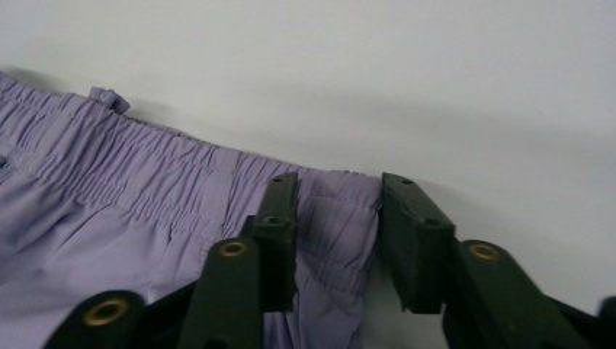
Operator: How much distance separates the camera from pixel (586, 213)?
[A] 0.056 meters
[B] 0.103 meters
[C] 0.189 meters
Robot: [B] 0.103 meters
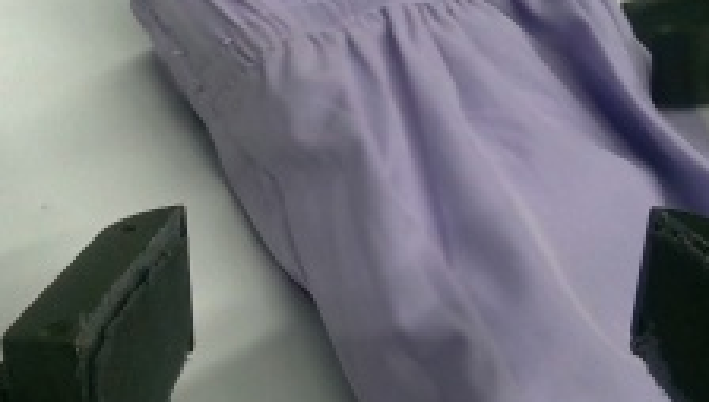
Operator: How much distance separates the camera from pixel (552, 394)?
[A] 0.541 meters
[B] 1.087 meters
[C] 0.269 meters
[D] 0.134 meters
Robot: [D] 0.134 meters
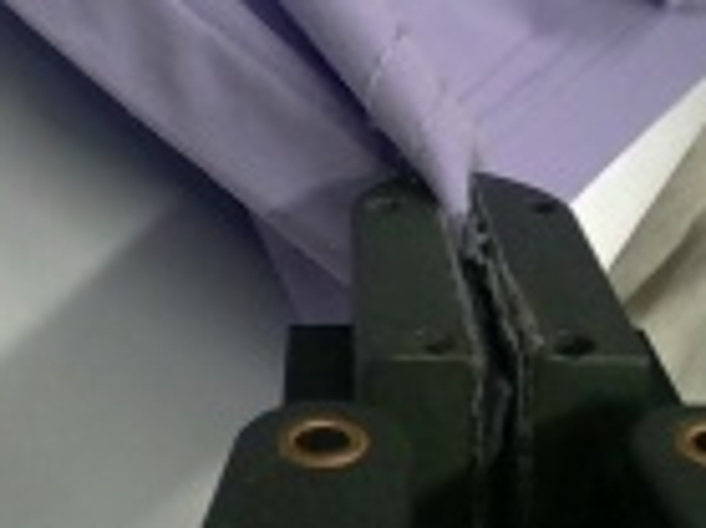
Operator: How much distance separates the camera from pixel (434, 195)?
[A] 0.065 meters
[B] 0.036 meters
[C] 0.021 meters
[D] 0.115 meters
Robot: [D] 0.115 meters
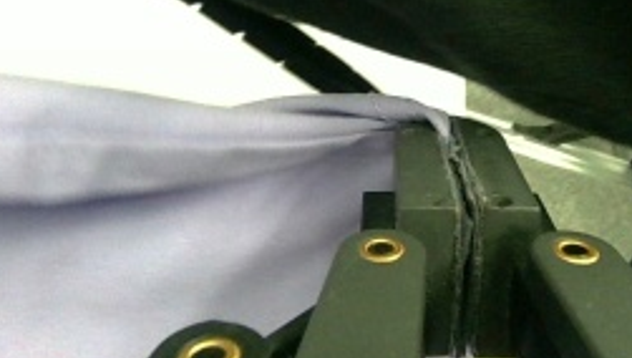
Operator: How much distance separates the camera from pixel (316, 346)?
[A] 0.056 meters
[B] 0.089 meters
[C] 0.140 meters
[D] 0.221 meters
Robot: [A] 0.056 meters
